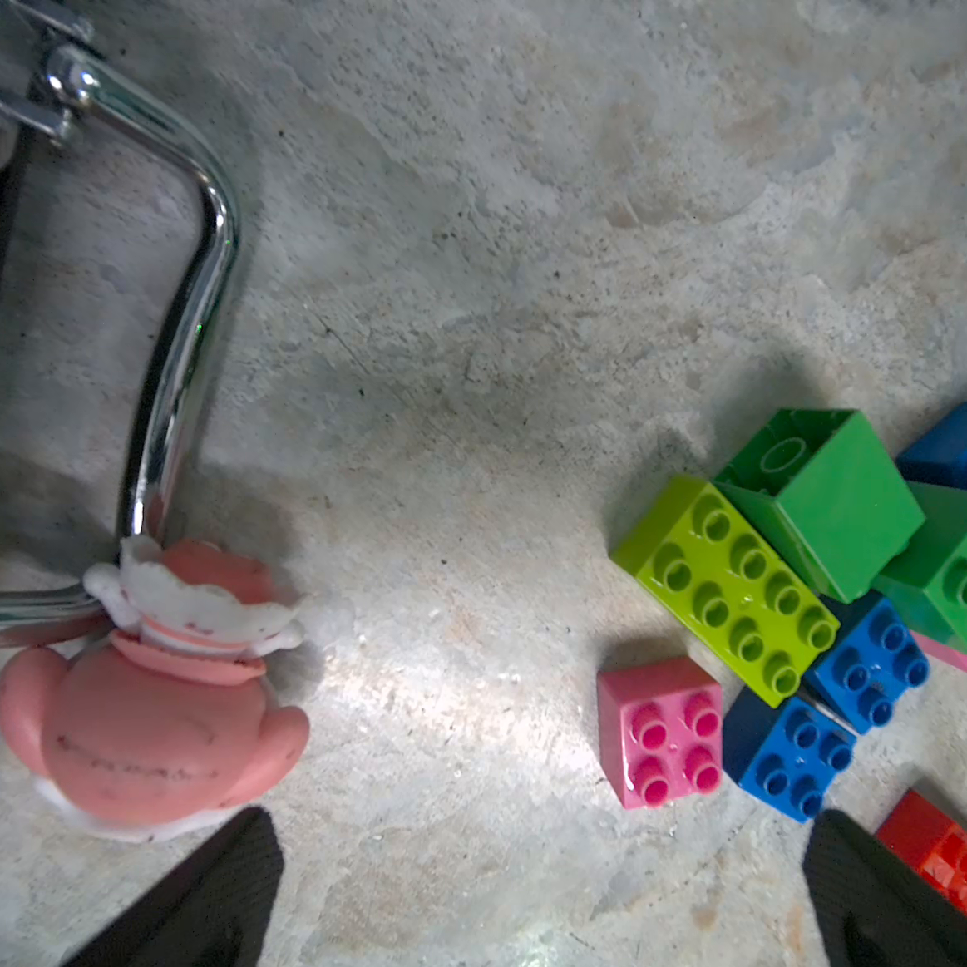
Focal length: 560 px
If someone meant to list the pink toy seen at (659, 704) and the pink figurine seen at (149, 732) from left to right but mistakenly went right to left, which would they name first, the pink toy seen at (659, 704) or the pink figurine seen at (149, 732)? the pink toy
If the left and right halves of the photo were swapped, would the pink figurine seen at (149, 732) end up in the left half? no
